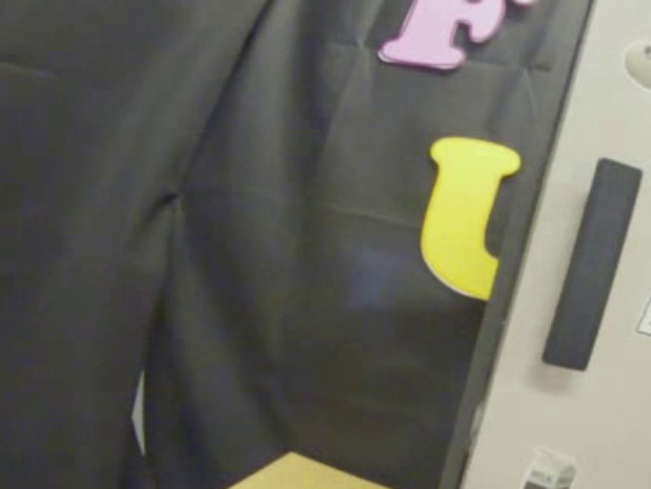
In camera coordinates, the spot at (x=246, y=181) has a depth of 1217 mm.
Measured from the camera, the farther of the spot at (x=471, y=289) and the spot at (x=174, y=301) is the spot at (x=174, y=301).
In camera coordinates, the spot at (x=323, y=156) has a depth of 1171 mm.
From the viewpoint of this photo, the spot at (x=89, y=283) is 1080 mm away.
